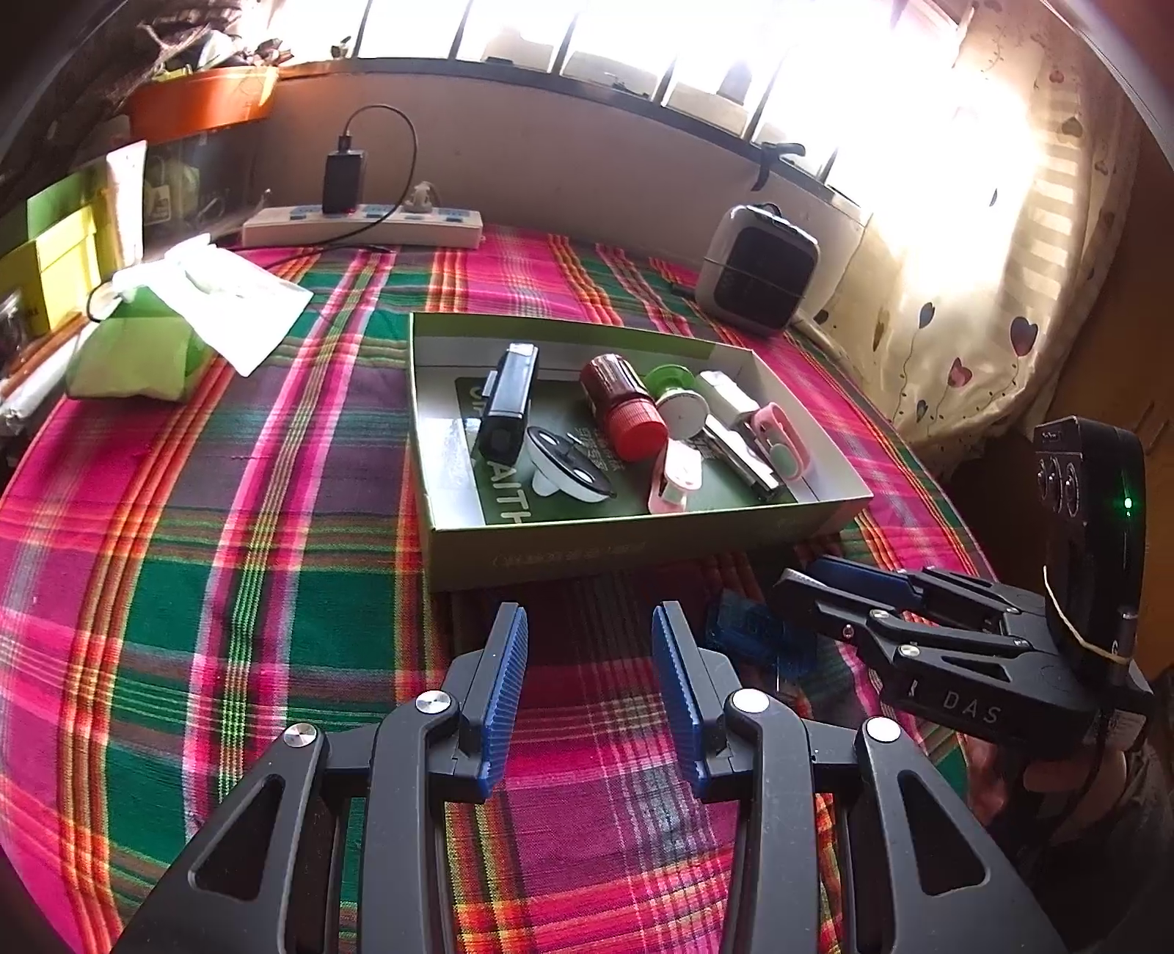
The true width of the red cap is 27 mm.
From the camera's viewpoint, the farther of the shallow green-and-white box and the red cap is the red cap.
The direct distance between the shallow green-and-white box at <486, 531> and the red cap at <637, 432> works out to 105 mm.
